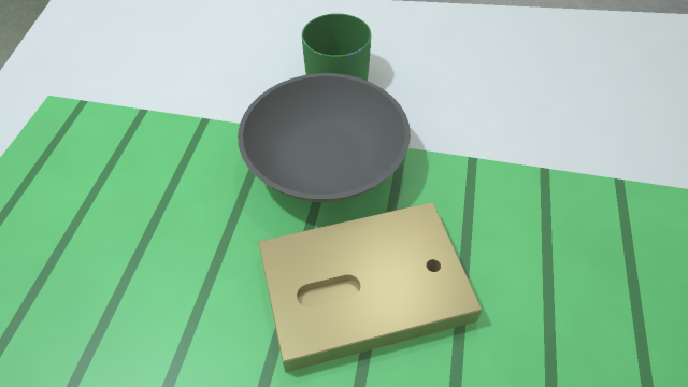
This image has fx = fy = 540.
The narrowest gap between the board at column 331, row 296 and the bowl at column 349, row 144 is 1 cm.
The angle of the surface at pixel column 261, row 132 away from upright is 39 degrees.
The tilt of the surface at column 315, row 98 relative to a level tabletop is 51 degrees.
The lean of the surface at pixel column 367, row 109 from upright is 39 degrees.
